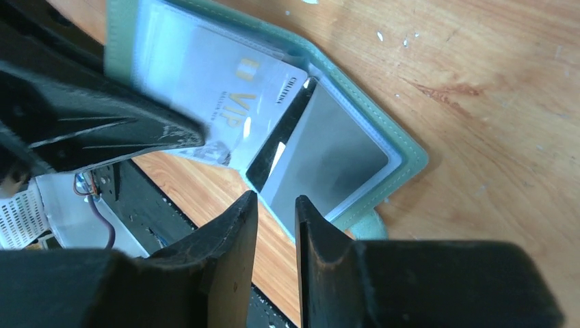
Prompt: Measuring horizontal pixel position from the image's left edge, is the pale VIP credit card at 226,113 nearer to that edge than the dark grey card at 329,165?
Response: yes

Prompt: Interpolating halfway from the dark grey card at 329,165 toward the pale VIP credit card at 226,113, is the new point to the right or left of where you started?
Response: left

